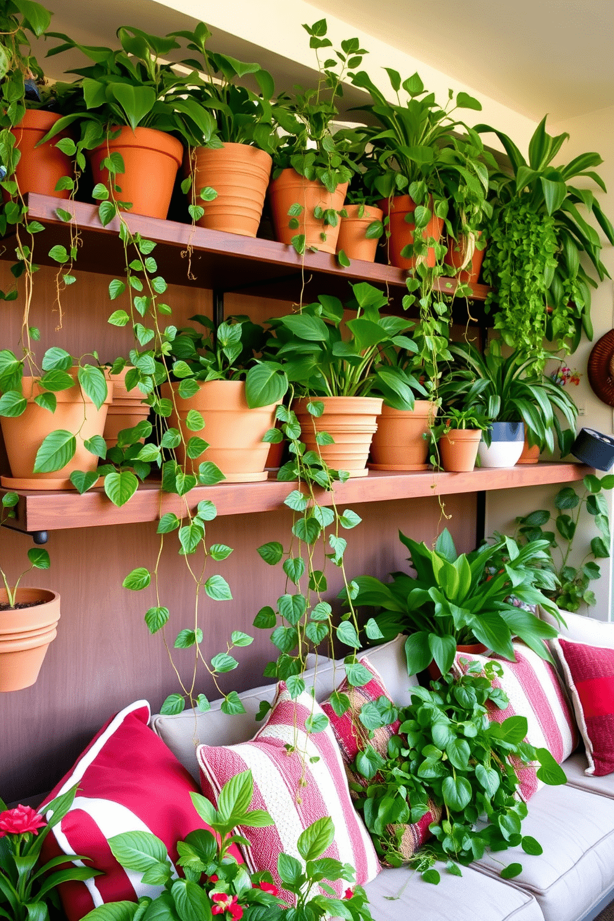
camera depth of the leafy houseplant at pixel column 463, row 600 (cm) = 321
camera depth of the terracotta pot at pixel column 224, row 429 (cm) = 244
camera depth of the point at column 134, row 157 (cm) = 235
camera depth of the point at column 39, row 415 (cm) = 217
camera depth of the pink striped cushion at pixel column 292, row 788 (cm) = 244
